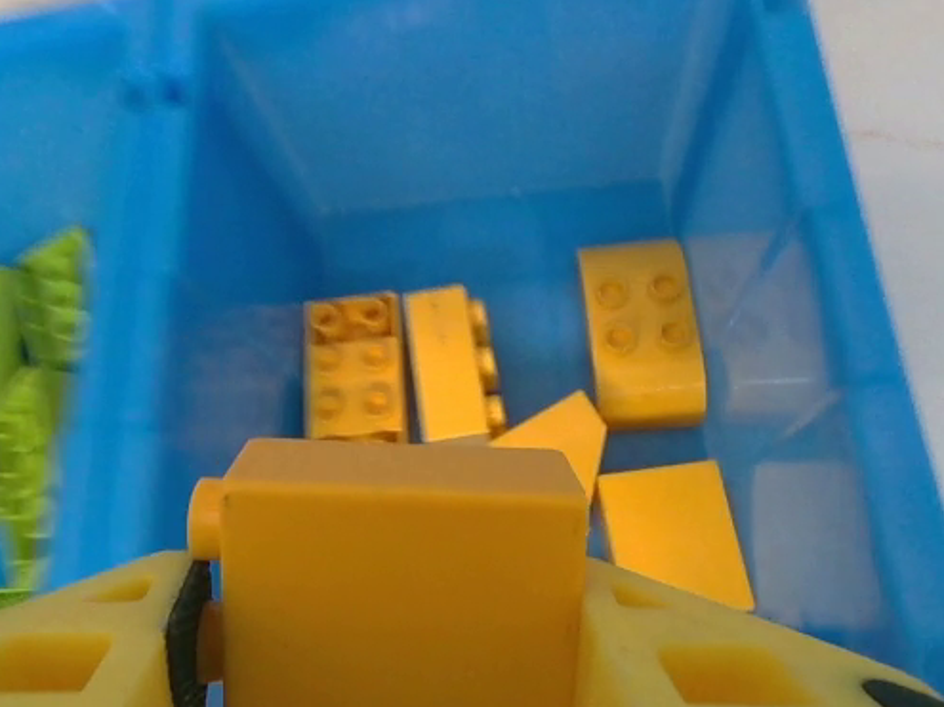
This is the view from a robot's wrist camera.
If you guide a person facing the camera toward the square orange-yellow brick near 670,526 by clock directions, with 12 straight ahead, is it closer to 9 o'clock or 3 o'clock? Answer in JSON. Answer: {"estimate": "9 o'clock"}
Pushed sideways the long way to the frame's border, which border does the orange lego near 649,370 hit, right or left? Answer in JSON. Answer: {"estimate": "left"}
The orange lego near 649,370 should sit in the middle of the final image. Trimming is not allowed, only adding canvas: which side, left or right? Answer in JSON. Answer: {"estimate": "right"}
